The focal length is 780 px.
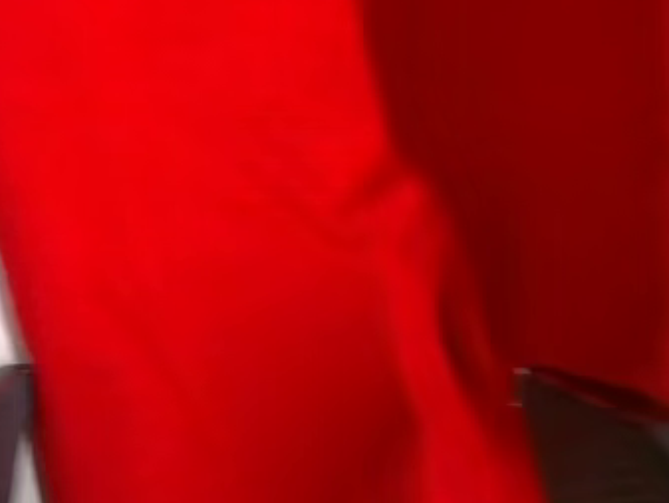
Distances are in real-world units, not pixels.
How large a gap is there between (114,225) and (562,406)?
0.195ft

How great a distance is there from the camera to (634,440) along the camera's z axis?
77 mm

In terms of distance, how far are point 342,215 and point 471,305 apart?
0.024 m

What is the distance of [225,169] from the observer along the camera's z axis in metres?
0.108

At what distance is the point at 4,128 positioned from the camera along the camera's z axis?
9.7cm

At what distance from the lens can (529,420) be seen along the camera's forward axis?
9.6 cm

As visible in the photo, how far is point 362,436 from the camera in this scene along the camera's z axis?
10.8cm

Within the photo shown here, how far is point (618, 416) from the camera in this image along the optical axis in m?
0.081

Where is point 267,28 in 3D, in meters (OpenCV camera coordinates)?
(-0.010, -0.032, 0.115)

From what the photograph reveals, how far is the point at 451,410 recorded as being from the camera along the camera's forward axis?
0.373 ft

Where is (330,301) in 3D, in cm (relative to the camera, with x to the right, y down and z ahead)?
(-0.1, 0.7, 11.1)

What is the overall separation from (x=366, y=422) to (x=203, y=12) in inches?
2.44

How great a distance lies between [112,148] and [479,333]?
6.0 cm

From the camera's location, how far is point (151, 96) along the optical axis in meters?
0.105

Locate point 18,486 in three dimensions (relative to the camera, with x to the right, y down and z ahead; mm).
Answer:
(-36, 27, 85)

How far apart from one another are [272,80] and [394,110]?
0.020 meters

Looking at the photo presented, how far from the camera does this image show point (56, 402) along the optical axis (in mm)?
92
